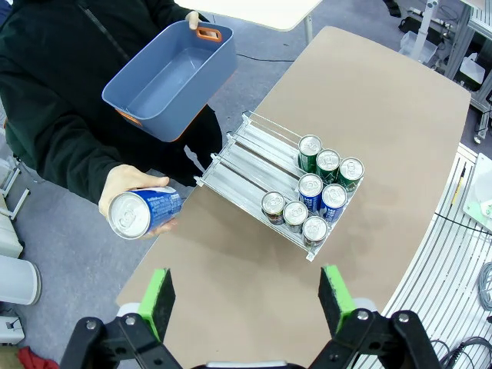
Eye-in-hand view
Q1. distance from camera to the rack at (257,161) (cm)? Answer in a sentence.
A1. The distance from the camera to the rack at (257,161) is 75.3 cm.

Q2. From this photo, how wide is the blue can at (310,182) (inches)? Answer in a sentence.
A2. The real width of the blue can at (310,182) is roughly 1.7 in.

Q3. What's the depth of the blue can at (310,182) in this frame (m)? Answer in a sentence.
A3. The distance between the lens and the blue can at (310,182) is 0.561 m.

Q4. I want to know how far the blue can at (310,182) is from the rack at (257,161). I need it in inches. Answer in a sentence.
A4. From the blue can at (310,182) to the rack at (257,161) it is 8.9 in.

